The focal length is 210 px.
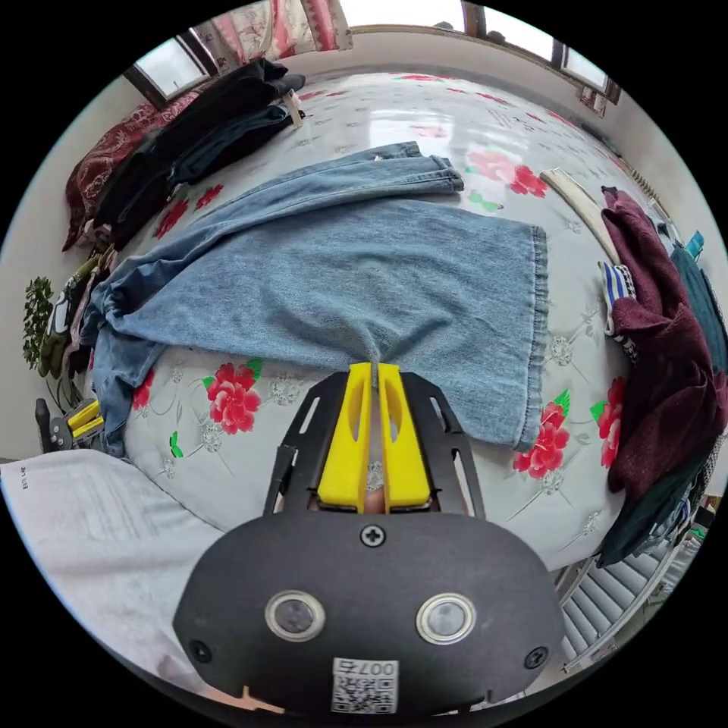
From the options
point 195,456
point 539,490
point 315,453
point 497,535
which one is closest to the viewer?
point 497,535

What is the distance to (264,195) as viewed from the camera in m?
0.233

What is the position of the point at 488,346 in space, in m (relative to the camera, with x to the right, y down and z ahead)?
(0.105, -0.020, 0.163)

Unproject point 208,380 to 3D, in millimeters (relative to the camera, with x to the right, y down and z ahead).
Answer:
(-186, 12, 210)

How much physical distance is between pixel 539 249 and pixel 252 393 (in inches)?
13.80

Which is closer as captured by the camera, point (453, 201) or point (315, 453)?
point (315, 453)

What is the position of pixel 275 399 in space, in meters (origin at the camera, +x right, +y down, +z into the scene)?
(-0.087, 0.028, 0.193)

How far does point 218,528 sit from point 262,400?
0.618 feet

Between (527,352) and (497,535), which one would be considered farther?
(527,352)

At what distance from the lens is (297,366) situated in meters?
0.190

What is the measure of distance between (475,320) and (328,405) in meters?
0.147

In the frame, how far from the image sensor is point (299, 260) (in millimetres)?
203

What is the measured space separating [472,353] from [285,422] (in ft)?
0.589

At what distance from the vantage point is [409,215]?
200mm

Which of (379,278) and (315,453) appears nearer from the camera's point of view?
(315,453)

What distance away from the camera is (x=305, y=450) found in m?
0.073

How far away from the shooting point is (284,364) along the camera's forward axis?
193mm

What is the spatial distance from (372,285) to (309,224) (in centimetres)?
12.6

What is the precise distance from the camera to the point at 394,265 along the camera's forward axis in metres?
0.186

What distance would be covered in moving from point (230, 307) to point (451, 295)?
230 mm

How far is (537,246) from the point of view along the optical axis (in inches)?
6.58

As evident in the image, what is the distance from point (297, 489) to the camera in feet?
0.198

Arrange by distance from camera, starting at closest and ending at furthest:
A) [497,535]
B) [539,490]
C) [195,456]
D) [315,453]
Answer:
1. [497,535]
2. [315,453]
3. [539,490]
4. [195,456]
